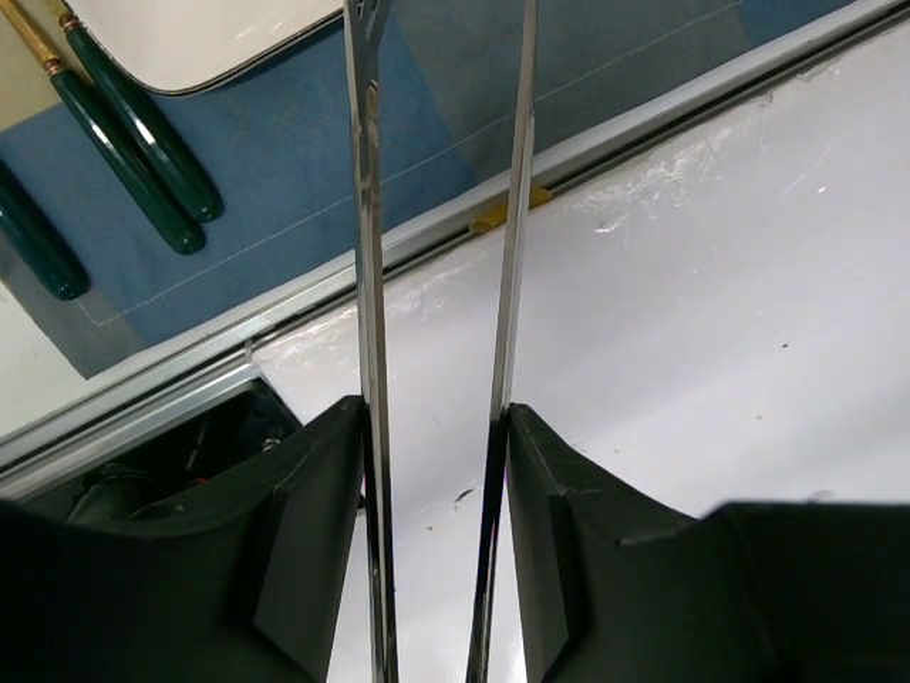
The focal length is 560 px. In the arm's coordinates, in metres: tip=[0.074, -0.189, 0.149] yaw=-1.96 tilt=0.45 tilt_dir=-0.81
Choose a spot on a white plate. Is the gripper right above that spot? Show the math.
White plate: at (178, 46)
Going straight down, the gripper lands at: (388, 254)
Gap right in the image ≈ -0.073 m
Gap up in the image ≈ 0.088 m
Image right, in the arm's axes = (cos(yaw), sin(yaw)) = (cos(-1.96), sin(-1.96)) = (-0.379, -0.925)
Image up, in the arm's axes = (-sin(yaw), cos(yaw)) = (0.925, -0.379)
Move = gap right × image right + gap up × image up = -0.073 × (-0.379, -0.925) + 0.088 × (0.925, -0.379) = (0.109, 0.034) m
New position = tip + move = (0.074, -0.189) + (0.109, 0.034) = (0.183, -0.155) m
Length of the move = √(0.109² + 0.034²) = 0.114 m
Lined up (within 0.02 m)? 0.114 ≥ 0.02, so no
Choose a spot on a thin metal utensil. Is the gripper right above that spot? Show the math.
Thin metal utensil: at (522, 145)
Going straight down, the gripper lands at: (388, 254)
Gap right in the image ≈ 0.062 m
Gap up in the image ≈ 0.049 m
Image right, in the arm's axes = (cos(yaw), sin(yaw)) = (cos(-1.96), sin(-1.96)) = (-0.379, -0.925)
Image up, in the arm's axes = (-sin(yaw), cos(yaw)) = (0.925, -0.379)
Move = gap right × image right + gap up × image up = 0.062 × (-0.379, -0.925) + 0.049 × (0.925, -0.379) = (0.022, -0.076) m
New position = tip + move = (0.074, -0.189) + (0.022, -0.076) = (0.096, -0.265) m
Length of the move = √(0.022² + (-0.076)²) = 0.079 m
Lined up (within 0.02 m)? 0.079 ≥ 0.02, so no
